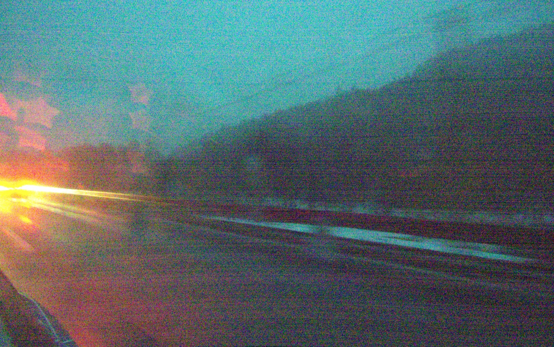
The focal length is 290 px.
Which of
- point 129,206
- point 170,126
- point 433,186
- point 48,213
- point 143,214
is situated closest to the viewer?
point 170,126

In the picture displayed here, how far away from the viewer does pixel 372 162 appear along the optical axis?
66.9m

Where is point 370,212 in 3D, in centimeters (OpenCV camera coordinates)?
(188, 75, 551)

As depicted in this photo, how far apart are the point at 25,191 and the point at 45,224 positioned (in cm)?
1175

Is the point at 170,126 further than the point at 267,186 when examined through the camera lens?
No

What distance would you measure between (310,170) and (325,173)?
3.90 metres

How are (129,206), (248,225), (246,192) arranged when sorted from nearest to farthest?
(129,206) → (248,225) → (246,192)

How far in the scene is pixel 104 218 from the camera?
10.5 metres

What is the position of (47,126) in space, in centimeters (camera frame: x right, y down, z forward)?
(-265, -53, 339)

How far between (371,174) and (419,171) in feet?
40.9

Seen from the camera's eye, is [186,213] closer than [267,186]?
Yes

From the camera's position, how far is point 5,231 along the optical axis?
8186 mm

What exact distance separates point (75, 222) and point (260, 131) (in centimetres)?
4802

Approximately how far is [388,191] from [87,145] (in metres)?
79.3

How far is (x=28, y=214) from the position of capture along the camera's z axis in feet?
39.4

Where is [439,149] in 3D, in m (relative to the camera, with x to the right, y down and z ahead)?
(42.12, -5.51, 72.83)

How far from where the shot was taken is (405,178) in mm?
63125

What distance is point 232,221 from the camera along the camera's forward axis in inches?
1863

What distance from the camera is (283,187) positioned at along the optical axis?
2337 inches

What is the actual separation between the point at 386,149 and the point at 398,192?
415 inches

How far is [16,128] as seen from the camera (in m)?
3.37

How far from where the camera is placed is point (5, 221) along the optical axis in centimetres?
1027
